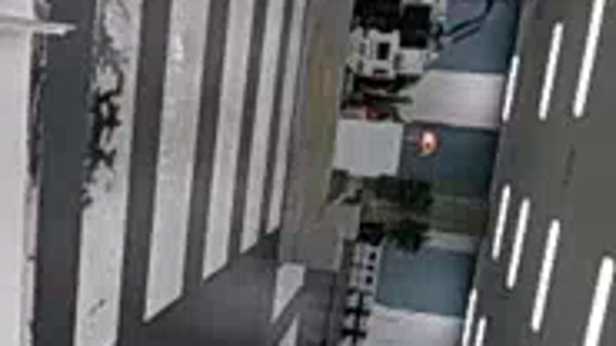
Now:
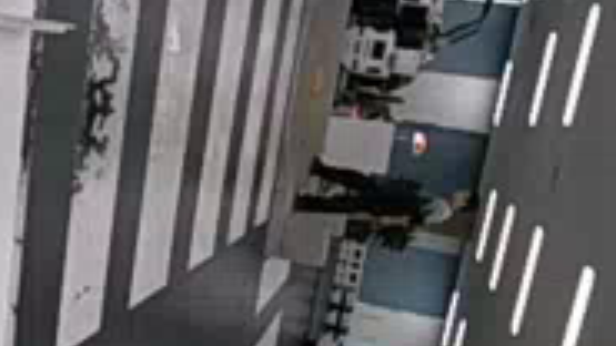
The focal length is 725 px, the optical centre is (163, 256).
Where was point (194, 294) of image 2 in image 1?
[209, 304]
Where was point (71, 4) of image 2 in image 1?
[72, 14]
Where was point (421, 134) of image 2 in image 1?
[430, 134]
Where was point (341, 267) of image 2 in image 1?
[356, 271]
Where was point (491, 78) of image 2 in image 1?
[497, 73]
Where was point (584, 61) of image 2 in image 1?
[592, 51]
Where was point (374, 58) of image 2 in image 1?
[379, 59]
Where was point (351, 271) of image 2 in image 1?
[366, 274]
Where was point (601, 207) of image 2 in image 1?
out of view
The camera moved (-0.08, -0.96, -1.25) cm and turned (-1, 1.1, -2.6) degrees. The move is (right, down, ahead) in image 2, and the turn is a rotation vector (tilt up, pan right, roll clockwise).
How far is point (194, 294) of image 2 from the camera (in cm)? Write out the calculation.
In image 1: (209, 304)
Lens distortion: small
Corrected for the turn = (209, 304) rotated by (1, -1.1, 2.6) degrees = (193, 293)
Disparity in x = 193 − 194 = -1 px, too small to triangulate
Depth by eye ≈ 456.9 cm
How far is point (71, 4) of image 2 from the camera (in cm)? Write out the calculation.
In image 1: (72, 14)
Lens distortion: small
Corrected for the turn = (72, 14) rotated by (1, -1.1, 2.6) degrees = (69, -5)
Disparity in y = -5 − 4 = -9 px, too small to triangulate
Depth by eye ≈ 226.3 cm
